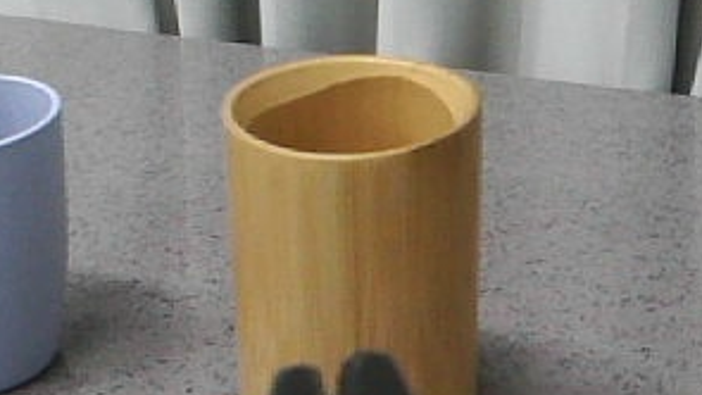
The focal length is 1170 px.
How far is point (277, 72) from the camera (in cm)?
38.6
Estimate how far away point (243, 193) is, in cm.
34.4
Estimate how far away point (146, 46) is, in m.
0.798
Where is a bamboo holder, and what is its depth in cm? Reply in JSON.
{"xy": [374, 122], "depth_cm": 39.8}
